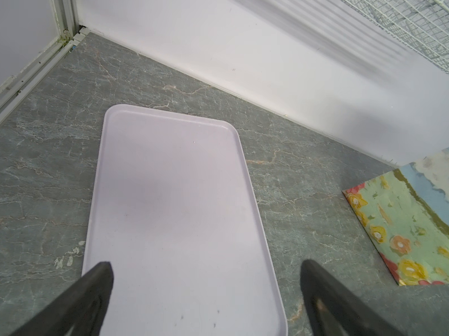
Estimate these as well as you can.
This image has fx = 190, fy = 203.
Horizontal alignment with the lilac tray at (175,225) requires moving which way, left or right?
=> Left.
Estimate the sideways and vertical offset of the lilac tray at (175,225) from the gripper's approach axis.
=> It's 3.8 cm to the left and 12.0 cm down.
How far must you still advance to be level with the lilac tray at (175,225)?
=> About 16.1 cm, forward only.
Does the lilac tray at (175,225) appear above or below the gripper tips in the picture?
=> In the picture, the lilac tray at (175,225) is above the gripper tips.
